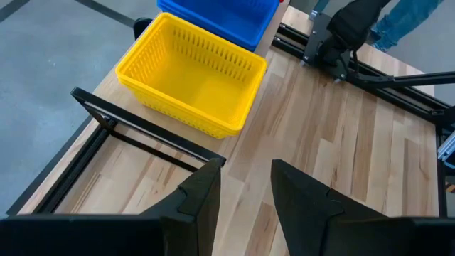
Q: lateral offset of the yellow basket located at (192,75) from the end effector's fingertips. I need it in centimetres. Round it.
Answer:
left: 7cm
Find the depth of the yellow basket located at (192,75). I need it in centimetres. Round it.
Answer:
34cm
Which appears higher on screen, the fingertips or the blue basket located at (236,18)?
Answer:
the blue basket located at (236,18)
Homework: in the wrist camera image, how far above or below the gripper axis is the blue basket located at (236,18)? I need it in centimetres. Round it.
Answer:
up: 10cm
